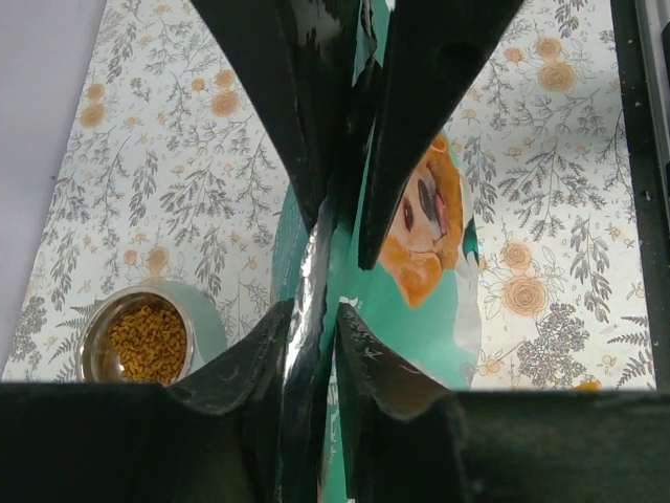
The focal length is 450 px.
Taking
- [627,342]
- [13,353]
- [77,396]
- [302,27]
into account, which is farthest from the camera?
[13,353]

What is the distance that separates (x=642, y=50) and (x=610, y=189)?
178 mm

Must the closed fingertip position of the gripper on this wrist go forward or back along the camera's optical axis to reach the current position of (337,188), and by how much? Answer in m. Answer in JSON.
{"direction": "back", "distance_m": 0.023}

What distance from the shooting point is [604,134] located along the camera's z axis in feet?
1.612

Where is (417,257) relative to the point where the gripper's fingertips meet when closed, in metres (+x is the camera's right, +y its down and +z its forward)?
(0.048, -0.017, 0.074)

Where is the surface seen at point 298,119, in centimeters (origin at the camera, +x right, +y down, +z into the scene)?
(-0.8, -2.8, 9.7)

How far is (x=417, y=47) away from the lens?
0.075m

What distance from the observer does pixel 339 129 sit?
0.398 ft

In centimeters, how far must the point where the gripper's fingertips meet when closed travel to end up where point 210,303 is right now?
38.5

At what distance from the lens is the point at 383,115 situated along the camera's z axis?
0.299 feet

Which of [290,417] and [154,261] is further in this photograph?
[154,261]

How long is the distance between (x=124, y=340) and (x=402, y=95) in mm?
485

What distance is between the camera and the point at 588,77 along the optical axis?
1.690ft

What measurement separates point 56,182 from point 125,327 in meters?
0.265

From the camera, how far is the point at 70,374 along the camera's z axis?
51.1 centimetres

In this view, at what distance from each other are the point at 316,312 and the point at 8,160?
23.19 inches

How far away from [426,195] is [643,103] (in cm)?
40.7

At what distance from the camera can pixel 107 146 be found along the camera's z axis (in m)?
0.606

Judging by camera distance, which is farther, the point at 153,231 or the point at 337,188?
the point at 153,231

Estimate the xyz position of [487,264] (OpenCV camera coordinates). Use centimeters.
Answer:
(15.7, 1.4, 47.0)

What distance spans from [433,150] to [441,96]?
17.2cm

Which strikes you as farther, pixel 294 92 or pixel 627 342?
pixel 627 342

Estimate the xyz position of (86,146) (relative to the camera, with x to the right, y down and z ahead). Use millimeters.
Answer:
(-346, -146, 612)

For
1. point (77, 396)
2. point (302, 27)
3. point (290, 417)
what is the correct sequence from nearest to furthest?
point (77, 396) < point (302, 27) < point (290, 417)

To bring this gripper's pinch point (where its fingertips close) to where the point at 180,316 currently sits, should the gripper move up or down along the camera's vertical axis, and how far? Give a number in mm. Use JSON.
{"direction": "down", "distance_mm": 51}

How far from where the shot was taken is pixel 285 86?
90mm

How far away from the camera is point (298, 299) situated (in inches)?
4.79
